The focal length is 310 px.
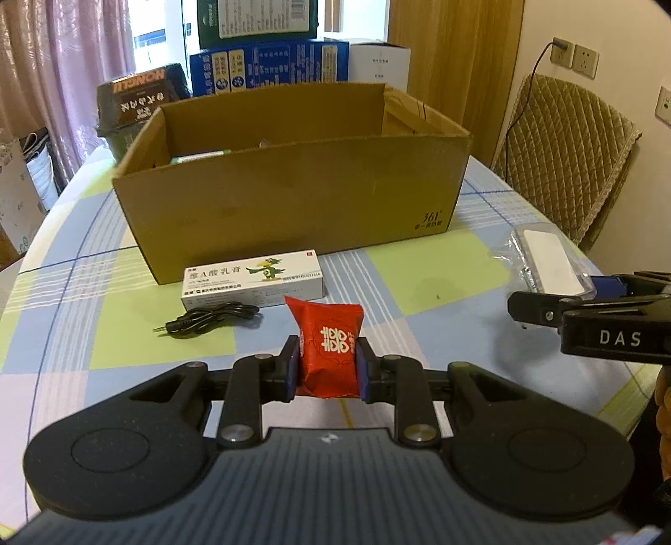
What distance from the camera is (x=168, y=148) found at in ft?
1.210

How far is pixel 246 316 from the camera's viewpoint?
0.250 metres

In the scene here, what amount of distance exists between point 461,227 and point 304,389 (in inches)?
12.60

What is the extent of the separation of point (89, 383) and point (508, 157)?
109.7 centimetres

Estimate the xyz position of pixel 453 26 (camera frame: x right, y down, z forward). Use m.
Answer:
(0.343, -0.660, 0.621)

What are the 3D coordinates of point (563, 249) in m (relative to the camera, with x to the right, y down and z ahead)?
(0.176, -0.012, 0.187)

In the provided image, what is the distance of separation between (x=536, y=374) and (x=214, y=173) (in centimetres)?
31.8

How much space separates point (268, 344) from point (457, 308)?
0.572 ft

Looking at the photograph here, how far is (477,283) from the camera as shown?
0.982 ft

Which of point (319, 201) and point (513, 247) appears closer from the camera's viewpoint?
point (513, 247)

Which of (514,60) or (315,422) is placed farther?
(514,60)

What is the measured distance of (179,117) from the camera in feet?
1.138

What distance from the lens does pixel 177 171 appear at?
20.9cm

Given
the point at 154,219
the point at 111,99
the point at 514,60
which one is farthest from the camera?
the point at 514,60

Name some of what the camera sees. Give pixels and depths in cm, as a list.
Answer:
- red packet (329, 343): 13.1 cm

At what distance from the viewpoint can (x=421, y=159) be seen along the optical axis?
0.884ft

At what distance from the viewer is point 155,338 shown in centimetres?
24.1

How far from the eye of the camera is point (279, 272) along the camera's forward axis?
26.9 cm
